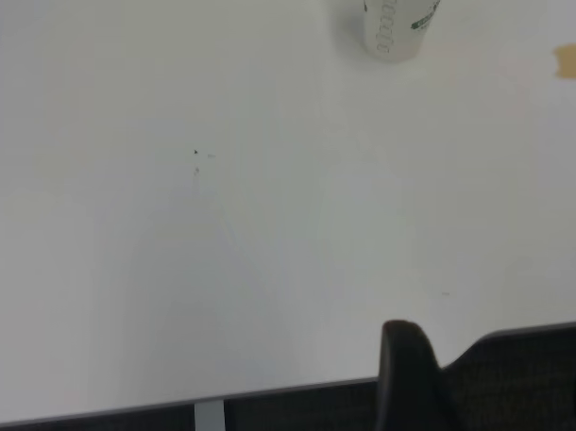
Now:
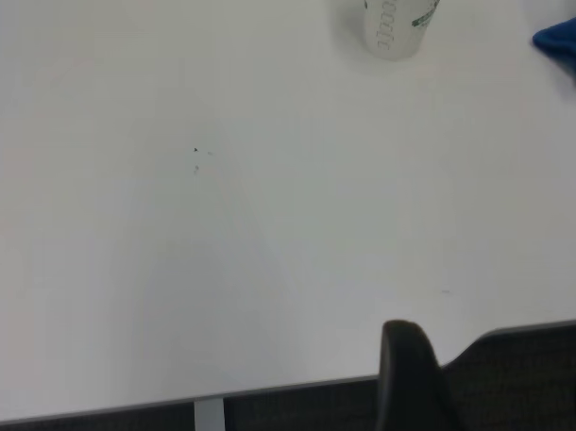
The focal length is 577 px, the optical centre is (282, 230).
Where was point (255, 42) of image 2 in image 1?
[256, 45]
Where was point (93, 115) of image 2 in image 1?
[94, 118]
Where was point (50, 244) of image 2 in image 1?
[51, 246]
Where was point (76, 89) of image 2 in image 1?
[78, 91]
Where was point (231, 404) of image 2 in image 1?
[231, 406]
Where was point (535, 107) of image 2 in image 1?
[535, 110]
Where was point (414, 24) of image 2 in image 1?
[413, 26]
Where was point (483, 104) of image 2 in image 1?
[483, 106]
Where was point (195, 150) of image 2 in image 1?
[196, 153]
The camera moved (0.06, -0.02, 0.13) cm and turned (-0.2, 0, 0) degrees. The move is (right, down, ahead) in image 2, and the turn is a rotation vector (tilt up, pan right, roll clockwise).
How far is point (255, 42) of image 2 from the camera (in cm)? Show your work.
Match in image 1: (256, 45)
Lens distortion: small
Corrected for the turn = (256, 45) rotated by (0.2, 0, 0) degrees = (256, 43)
Shift in x = 256 - 255 = 1 px, too small to triangulate
Depth by eye: about 63.7 cm
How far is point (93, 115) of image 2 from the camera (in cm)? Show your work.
Match in image 1: (94, 118)
Lens distortion: small
Corrected for the turn = (94, 118) rotated by (0.2, 0, 0) degrees = (94, 116)
Shift in x = 94 - 93 = 1 px, too small to triangulate
Depth by eye: about 60.0 cm
